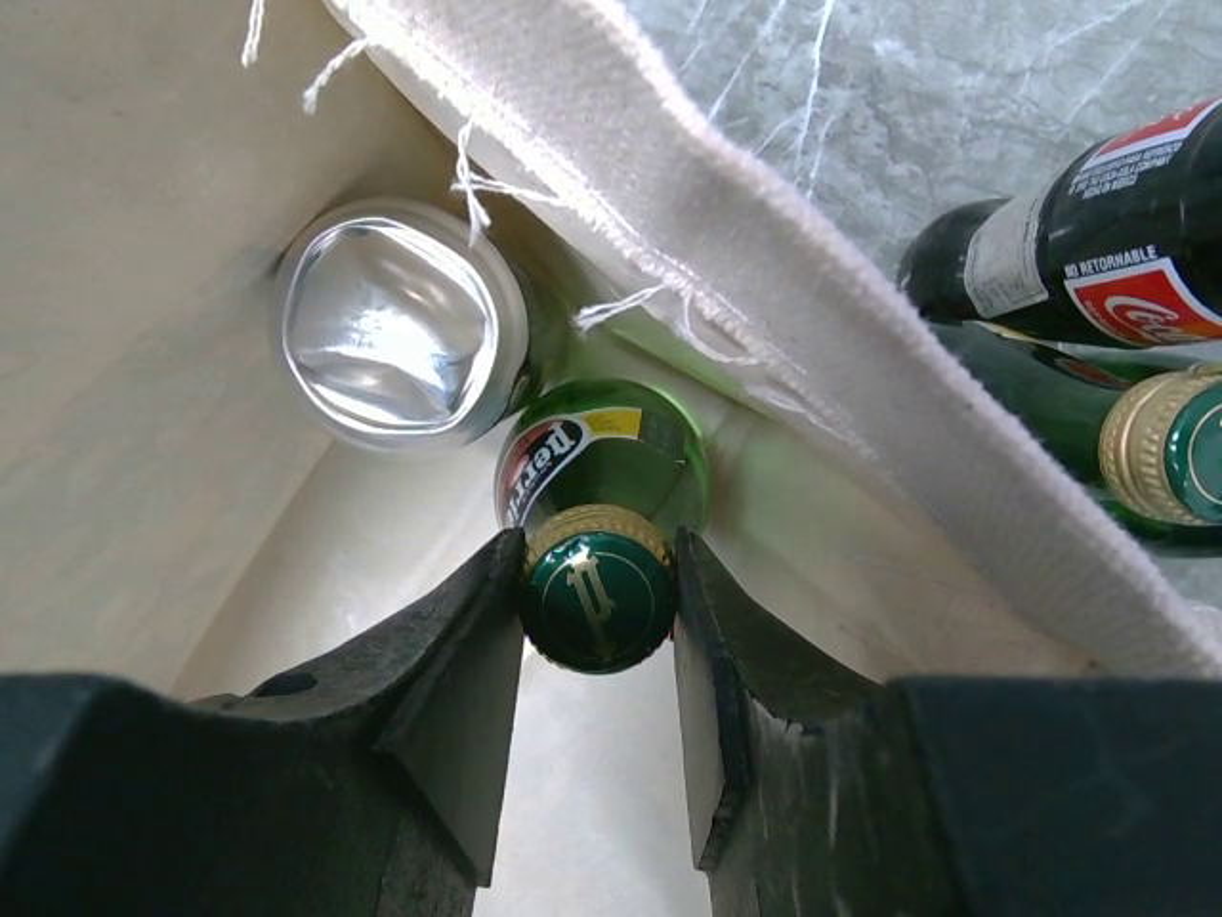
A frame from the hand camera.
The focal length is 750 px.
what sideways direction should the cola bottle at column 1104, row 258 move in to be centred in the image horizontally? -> left
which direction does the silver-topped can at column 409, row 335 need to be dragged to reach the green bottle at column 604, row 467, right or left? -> right
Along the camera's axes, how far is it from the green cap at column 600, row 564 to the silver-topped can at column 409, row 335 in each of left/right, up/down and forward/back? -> 0.040 metres left, 0.043 metres up and 0.029 metres forward
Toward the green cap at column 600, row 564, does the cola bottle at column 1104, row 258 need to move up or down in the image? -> down
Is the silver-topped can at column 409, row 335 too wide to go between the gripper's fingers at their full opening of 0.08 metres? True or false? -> false
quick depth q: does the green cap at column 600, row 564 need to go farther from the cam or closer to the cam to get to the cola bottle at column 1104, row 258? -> farther
